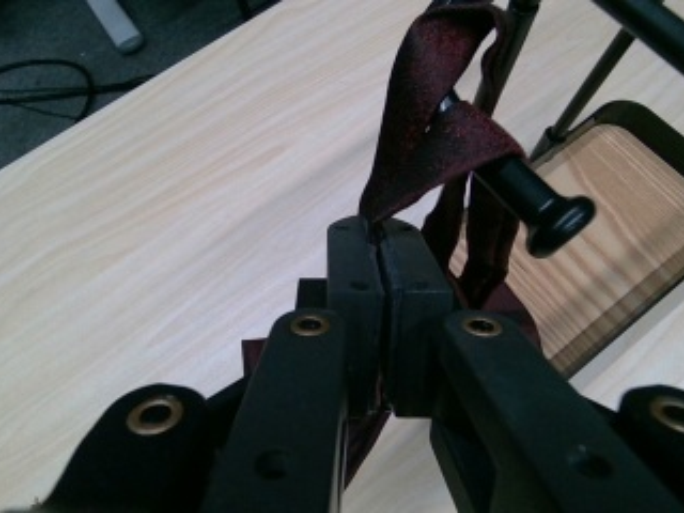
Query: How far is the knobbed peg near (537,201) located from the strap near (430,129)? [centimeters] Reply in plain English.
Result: I'd say 2.6 centimeters.
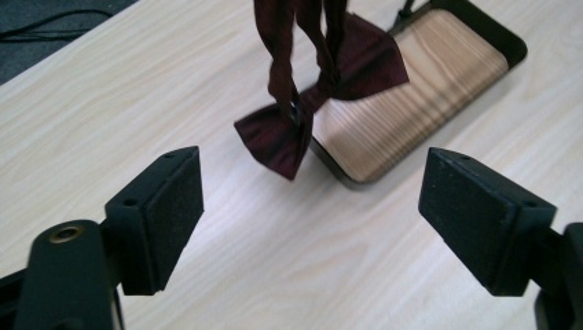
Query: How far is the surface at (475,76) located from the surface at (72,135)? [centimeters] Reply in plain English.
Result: I'd say 39.2 centimeters.
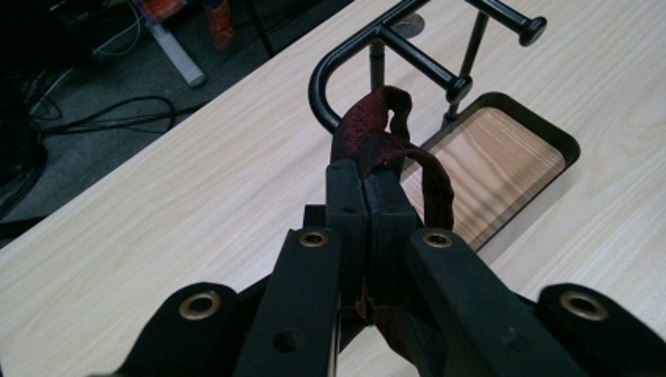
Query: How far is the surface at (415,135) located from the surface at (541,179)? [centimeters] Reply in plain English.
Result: I'd say 12.2 centimeters.
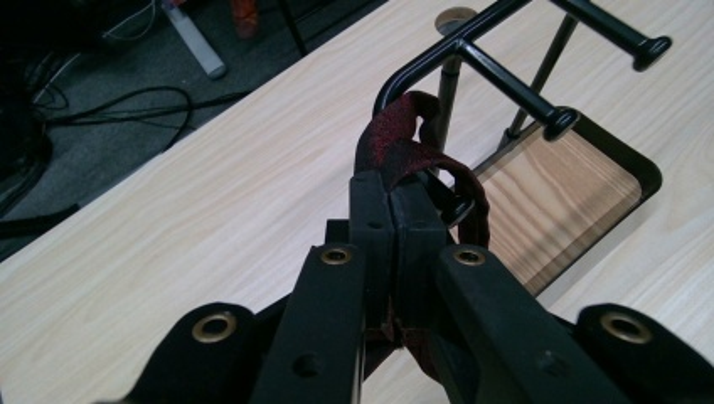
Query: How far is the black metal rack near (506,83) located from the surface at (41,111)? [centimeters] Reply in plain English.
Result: I'd say 178.1 centimeters.
